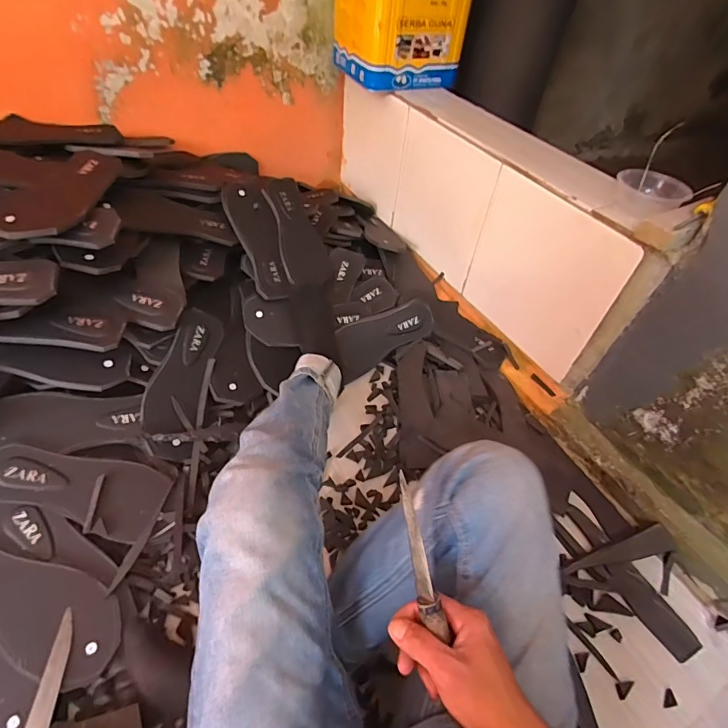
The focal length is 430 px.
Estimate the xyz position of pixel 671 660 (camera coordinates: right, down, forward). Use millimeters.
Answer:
(416, 402, 581)

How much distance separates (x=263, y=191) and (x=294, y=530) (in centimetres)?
71.2

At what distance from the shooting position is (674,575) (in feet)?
2.189

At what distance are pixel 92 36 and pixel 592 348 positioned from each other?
1096mm

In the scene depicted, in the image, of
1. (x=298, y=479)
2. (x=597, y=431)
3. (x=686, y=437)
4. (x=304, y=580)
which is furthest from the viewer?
(x=597, y=431)

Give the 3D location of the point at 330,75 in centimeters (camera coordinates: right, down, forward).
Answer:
(-8.4, -72.5, 107.8)

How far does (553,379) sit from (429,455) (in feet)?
0.991

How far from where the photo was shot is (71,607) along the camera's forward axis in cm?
51.3

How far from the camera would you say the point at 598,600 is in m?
0.619

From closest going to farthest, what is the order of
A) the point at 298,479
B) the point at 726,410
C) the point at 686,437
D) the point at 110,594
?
the point at 298,479 < the point at 110,594 < the point at 726,410 < the point at 686,437

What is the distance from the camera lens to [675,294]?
0.604m

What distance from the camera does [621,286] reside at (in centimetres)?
65.1

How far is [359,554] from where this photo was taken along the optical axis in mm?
495

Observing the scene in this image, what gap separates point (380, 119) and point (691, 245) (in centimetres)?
72.8

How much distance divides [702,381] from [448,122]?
2.093ft

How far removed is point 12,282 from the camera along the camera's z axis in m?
0.563

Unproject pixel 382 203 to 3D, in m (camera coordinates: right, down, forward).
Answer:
(0.049, -0.427, 1.142)

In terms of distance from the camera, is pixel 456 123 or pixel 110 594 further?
pixel 456 123

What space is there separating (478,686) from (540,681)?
0.365 feet

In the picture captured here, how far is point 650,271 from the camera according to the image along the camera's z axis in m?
0.612

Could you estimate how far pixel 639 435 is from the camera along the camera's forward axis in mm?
718

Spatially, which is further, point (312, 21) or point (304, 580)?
point (312, 21)

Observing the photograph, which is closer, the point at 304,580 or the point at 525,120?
the point at 304,580
